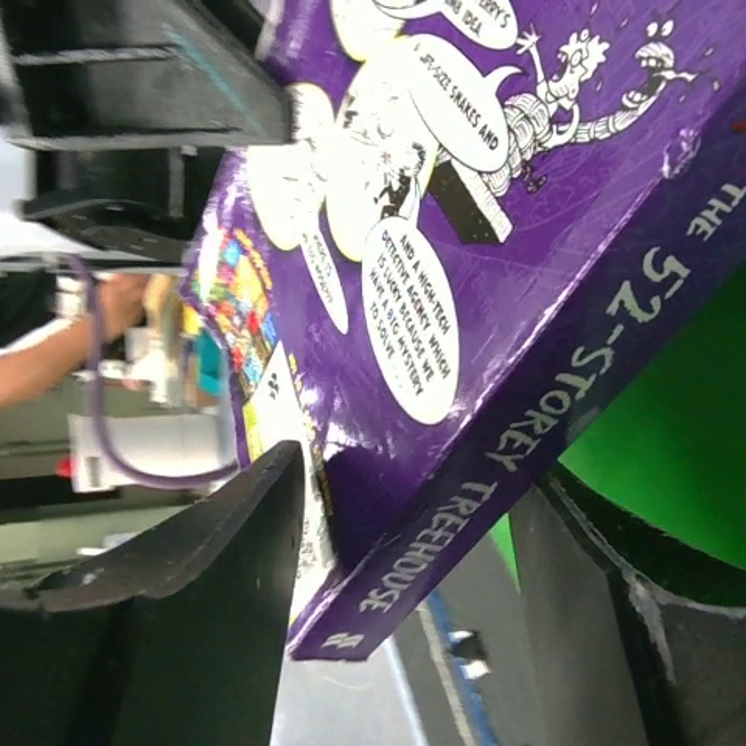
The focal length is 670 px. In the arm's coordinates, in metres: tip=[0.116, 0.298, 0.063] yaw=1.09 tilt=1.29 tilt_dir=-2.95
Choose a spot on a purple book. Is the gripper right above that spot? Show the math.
Purple book: at (558, 151)
Where the gripper would land: (404, 450)
Error right in the picture ≈ 0.057 m
Error up in the picture ≈ 0.051 m
Picture right, in the arm's axes = (cos(yaw), sin(yaw)) = (cos(1.09), sin(1.09)) = (0.462, 0.887)
Picture up, in the arm's axes = (-sin(yaw), cos(yaw)) = (-0.887, 0.462)
Move = error right × picture right + error up × picture up = 0.057 × (0.462, 0.887) + 0.051 × (-0.887, 0.462) = (-0.019, 0.074) m
Goal = tip + move = (0.116, 0.298) + (-0.019, 0.074) = (0.097, 0.372) m
Distance to move = √((-0.019)² + 0.074²) = 0.076 m
Lined up (within 0.02 m)? 0.076 ≥ 0.02, so no
